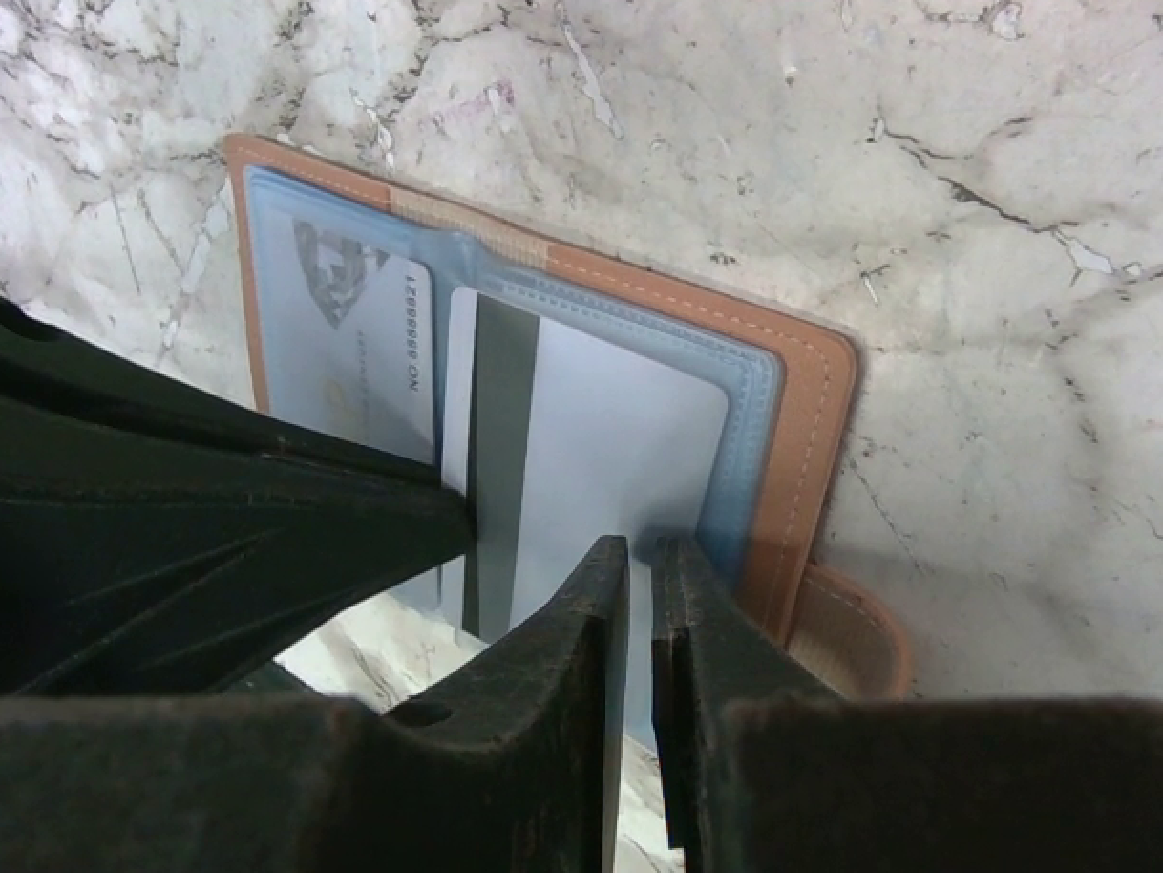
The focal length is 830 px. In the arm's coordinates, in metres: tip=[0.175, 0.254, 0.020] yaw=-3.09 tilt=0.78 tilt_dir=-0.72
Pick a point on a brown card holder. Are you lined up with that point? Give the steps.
Brown card holder: at (804, 602)
Where the gripper would land if lowered vertically: (681, 530)
Error right in the picture ≈ 0.028 m
Error up in the picture ≈ -0.005 m
Picture right, in the arm's axes = (cos(yaw), sin(yaw)) = (cos(-3.09), sin(-3.09)) = (-0.999, -0.052)
Picture up, in the arm's axes = (-sin(yaw), cos(yaw)) = (0.052, -0.999)
Move = error right × picture right + error up × picture up = 0.028 × (-0.999, -0.052) + (-0.005) × (0.052, -0.999) = (-0.028, 0.004) m
New position = tip + move = (0.175, 0.254) + (-0.028, 0.004) = (0.147, 0.258) m
Length of the move = √((-0.028)² + 0.004²) = 0.028 m
Lined up (within 0.02 m)? 0.028 ≥ 0.02, so no
